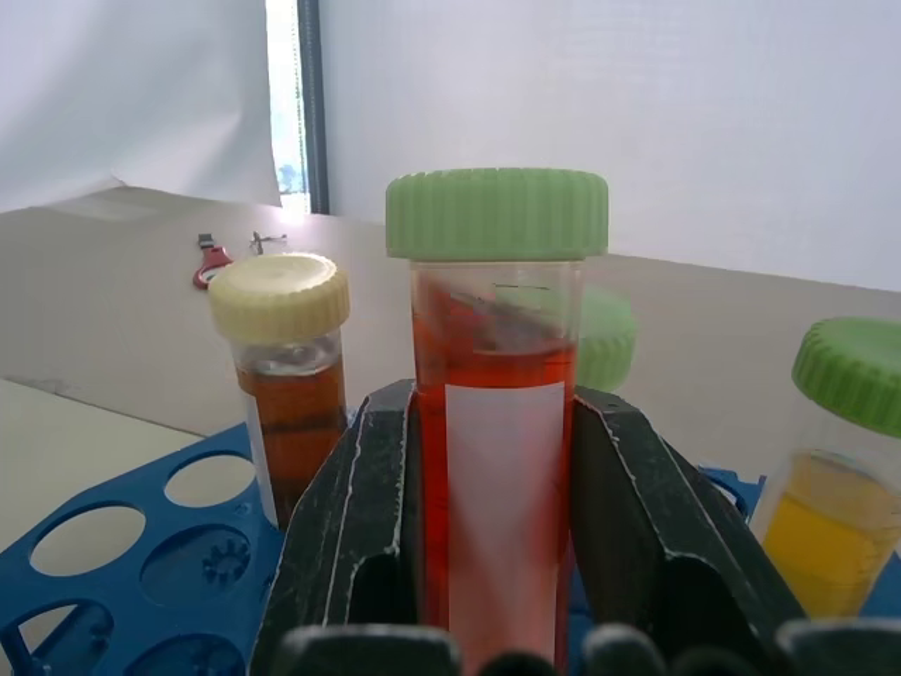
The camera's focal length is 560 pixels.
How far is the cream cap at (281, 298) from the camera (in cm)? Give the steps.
Actual span ≈ 3.3 cm
Edges: (211, 305), (348, 293)
Span in the image = √((348 − 211)² + (305 − 293)²) = 138 px
Distance from the camera = focal length × actual span / span in the image = 560 × 3.3 / 138 = 13.4 cm
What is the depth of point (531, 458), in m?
0.081
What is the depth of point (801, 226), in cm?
73.1
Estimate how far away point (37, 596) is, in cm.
12.6
